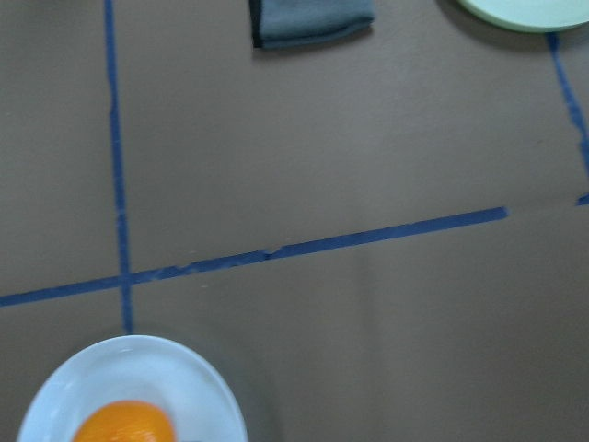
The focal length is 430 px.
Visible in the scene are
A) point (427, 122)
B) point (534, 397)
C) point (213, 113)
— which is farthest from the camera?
point (213, 113)

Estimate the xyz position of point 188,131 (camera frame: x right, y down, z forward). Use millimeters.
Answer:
(-100, -83, 398)

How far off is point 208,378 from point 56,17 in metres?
0.40

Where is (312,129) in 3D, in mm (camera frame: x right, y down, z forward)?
(15, -81, 382)

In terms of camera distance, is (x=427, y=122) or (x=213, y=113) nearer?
(x=427, y=122)

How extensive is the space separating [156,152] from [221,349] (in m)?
0.19

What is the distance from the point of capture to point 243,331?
354 mm

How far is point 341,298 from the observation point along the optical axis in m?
0.35

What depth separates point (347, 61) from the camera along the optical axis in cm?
39.1

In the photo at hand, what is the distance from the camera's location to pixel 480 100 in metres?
0.37

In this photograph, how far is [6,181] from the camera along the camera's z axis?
411 millimetres

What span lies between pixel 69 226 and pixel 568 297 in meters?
0.43

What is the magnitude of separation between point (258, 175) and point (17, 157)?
0.24 meters

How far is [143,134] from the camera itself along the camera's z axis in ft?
1.32

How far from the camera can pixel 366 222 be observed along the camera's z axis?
360 mm

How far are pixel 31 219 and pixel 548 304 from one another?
45.5 centimetres

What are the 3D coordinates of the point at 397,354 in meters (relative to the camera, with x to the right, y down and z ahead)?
(0.080, 0.106, 0.337)

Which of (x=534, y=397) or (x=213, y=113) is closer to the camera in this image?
(x=534, y=397)

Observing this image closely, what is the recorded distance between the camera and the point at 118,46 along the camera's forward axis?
426 millimetres

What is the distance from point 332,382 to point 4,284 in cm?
31.0

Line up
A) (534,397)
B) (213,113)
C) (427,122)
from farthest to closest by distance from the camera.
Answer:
(213,113), (427,122), (534,397)

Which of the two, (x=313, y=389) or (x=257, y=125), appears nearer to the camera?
(x=313, y=389)

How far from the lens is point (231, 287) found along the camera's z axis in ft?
1.19
